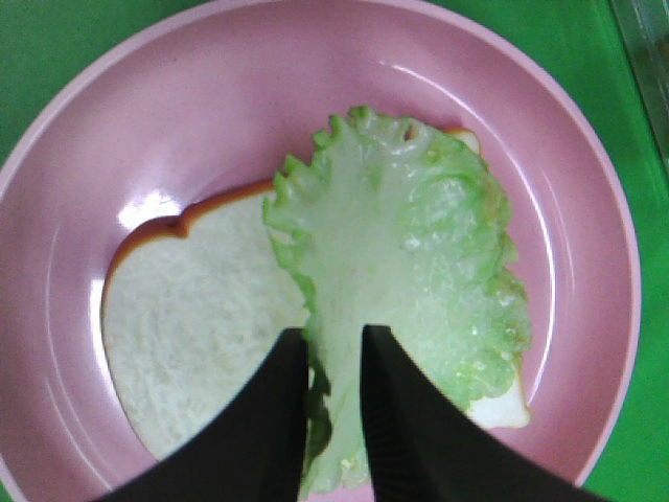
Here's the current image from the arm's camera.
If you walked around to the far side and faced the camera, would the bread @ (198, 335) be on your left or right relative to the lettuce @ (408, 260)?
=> right
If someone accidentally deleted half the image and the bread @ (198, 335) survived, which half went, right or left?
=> right
